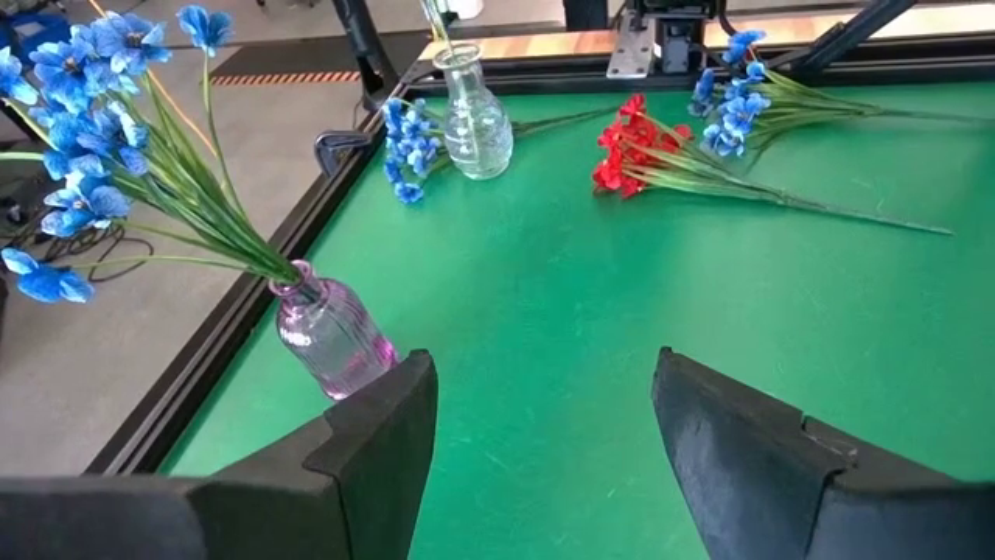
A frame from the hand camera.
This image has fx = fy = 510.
sideways + vertical offset from gripper axis to the blue bloom at (129, 38)

left: 7.2 inches, up: 3.3 inches

What lateral offset separates the blue flower at (50, 285) from the gripper's fingertips?

left: 8.6 inches

Work out how far the blue bloom at (129, 38) is from the camera's viewpoint.

~9.1 inches

Where along the depth axis is the blue flower at (50, 285), counting from the camera?

~9.1 inches

